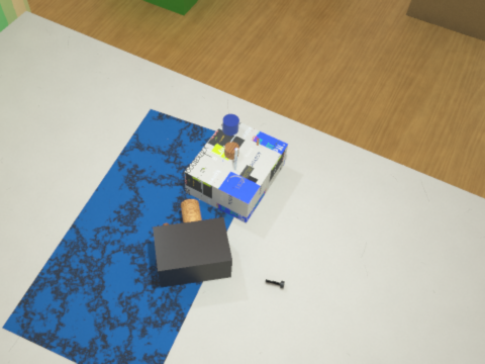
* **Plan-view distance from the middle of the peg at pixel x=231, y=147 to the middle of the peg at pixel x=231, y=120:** 53 mm
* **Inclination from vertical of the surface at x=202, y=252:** 90 deg
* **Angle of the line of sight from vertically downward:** 35 deg
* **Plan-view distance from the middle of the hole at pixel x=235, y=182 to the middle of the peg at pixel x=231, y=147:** 58 mm
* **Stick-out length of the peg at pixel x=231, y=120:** 24 mm
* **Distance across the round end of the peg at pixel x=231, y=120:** 28 mm
